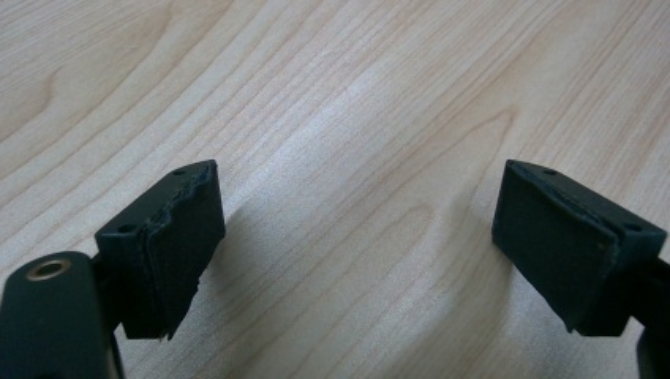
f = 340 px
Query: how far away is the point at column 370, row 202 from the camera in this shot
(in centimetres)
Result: 10.5 centimetres
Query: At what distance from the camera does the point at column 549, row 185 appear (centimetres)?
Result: 7.2 centimetres
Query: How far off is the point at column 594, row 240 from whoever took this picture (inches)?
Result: 2.4 inches
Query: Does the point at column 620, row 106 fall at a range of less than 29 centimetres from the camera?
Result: yes
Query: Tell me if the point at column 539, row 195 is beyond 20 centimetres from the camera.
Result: no
